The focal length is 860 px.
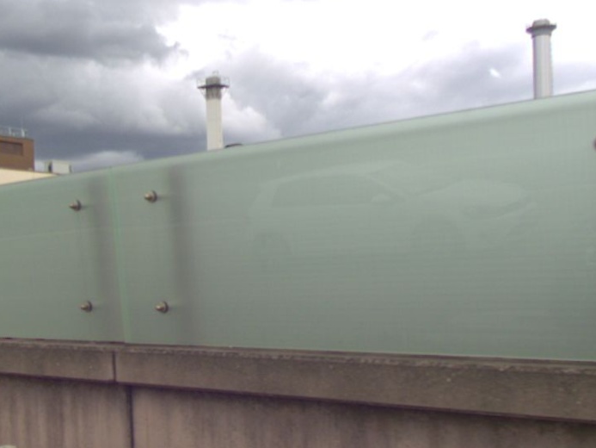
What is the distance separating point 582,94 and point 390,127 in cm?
79

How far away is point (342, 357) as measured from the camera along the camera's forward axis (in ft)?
12.8

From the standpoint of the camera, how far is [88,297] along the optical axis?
5.14 m

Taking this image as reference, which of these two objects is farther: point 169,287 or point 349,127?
point 169,287

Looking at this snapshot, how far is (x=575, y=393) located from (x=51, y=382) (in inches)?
128

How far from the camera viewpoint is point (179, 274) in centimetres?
472

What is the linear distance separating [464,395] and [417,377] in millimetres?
222

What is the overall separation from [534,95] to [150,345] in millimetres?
2358

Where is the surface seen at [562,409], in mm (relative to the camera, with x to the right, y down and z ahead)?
(987, 687, 3357)

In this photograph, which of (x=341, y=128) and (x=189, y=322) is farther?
(x=189, y=322)

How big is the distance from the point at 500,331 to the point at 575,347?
0.30 metres

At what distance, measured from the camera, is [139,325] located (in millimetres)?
4848

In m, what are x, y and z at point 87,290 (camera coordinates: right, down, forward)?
(-1.30, 0.40, 5.15)

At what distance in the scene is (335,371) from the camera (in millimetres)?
3935

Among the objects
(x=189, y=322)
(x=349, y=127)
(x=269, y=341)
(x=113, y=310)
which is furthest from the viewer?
(x=113, y=310)

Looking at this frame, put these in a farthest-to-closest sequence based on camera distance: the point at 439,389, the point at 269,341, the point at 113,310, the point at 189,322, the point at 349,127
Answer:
the point at 113,310 → the point at 189,322 → the point at 269,341 → the point at 349,127 → the point at 439,389

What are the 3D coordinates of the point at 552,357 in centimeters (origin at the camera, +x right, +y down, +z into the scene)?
(99, 52, 351)

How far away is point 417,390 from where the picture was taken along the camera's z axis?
3703mm

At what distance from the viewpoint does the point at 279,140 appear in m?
4.22

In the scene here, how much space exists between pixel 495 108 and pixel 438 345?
3.29 feet

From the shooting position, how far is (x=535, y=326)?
3.61 meters

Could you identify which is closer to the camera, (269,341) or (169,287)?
(269,341)

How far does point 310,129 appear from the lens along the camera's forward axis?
406 centimetres
